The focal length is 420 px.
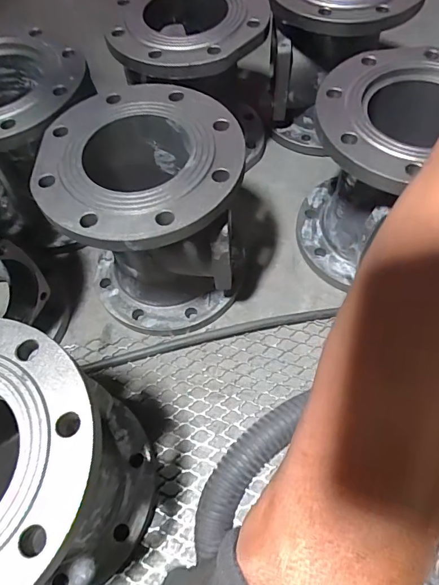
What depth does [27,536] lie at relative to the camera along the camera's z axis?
299 millimetres

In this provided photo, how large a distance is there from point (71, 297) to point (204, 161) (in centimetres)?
33.2

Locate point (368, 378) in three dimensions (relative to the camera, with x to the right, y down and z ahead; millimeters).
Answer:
(56, 32, 157)

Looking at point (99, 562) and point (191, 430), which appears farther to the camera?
point (191, 430)

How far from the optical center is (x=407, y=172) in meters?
0.447

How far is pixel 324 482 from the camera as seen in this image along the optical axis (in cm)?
15.7

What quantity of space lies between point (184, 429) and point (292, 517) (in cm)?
42.6

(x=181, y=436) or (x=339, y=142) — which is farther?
(x=181, y=436)

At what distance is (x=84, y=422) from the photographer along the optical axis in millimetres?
336

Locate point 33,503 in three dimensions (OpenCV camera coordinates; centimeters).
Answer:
(-13.9, 15.8, 31.3)

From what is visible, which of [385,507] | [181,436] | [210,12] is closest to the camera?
[385,507]

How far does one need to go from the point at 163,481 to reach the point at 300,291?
34.2 cm

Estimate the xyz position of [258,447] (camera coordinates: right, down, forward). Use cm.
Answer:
(2.1, 8.4, 22.7)

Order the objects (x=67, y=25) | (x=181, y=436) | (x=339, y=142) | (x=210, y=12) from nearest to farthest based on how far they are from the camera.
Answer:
1. (x=339, y=142)
2. (x=181, y=436)
3. (x=210, y=12)
4. (x=67, y=25)

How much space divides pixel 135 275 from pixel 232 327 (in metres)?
0.164

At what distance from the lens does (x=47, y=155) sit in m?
0.485

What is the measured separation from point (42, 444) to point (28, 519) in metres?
0.052

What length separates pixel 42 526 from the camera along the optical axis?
0.303 m

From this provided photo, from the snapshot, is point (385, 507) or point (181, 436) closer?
point (385, 507)

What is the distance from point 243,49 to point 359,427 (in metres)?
0.566

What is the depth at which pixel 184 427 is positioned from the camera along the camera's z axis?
0.570 m

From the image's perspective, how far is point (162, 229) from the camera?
1.400 feet

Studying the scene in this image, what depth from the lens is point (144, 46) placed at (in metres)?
0.585
